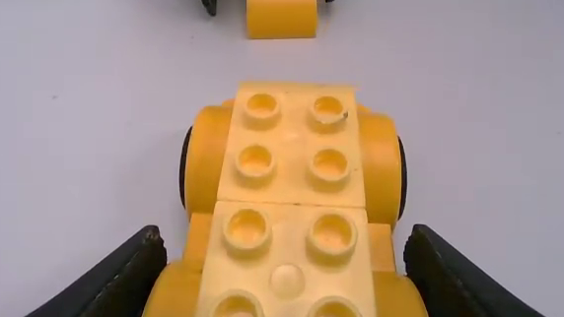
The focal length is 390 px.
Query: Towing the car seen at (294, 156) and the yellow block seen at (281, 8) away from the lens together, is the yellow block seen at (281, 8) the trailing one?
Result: No
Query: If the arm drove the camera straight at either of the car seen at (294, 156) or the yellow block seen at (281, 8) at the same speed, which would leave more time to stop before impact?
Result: The yellow block
